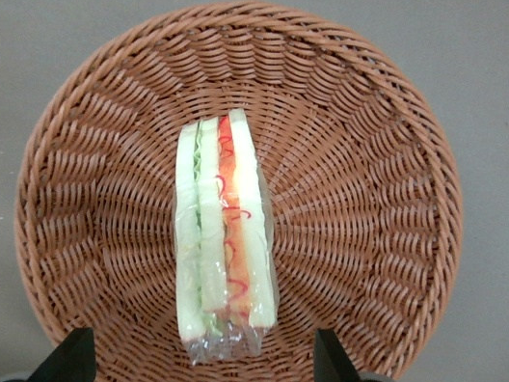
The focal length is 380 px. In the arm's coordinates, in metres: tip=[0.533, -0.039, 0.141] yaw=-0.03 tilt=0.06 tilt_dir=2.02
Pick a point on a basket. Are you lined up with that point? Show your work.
Basket: pixel (358, 172)
Going straight down, the gripper lands at: (210, 321)
Error right in the image ≈ 0.102 m
Error up in the image ≈ 0.070 m
Image right, in the arm's axes = (cos(yaw), sin(yaw)) = (cos(-0.03), sin(-0.03)) = (1.000, -0.030)
Image up, in the arm's axes = (-sin(yaw), cos(yaw)) = (0.030, 1.000)
Move = error right × image right + error up × image up = 0.102 × (1.000, -0.030) + 0.070 × (0.030, 1.000) = (0.104, 0.067) m
Goal = tip + move = (0.533, -0.039) + (0.104, 0.067) = (0.637, 0.028) m
Distance to move = √(0.104² + 0.067²) = 0.124 m
Lined up (within 0.02 m)? 0.124 ≥ 0.02, so no
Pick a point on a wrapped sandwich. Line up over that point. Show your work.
Wrapped sandwich: pixel (223, 239)
Going straight down, the gripper lands at: (210, 321)
Error right in the image ≈ 0.006 m
Error up in the image ≈ 0.035 m
Image right, in the arm's axes = (cos(yaw), sin(yaw)) = (cos(-0.03), sin(-0.03)) = (1.000, -0.030)
Image up, in the arm's axes = (-sin(yaw), cos(yaw)) = (0.030, 1.000)
Move = error right × image right + error up × image up = 0.006 × (1.000, -0.030) + 0.035 × (0.030, 1.000) = (0.007, 0.035) m
Goal = tip + move = (0.533, -0.039) + (0.007, 0.035) = (0.540, -0.004) m
Distance to move = √(0.007² + 0.035²) = 0.036 m
Lined up to begin with (within 0.02 m)? 0.036 ≥ 0.02, so no
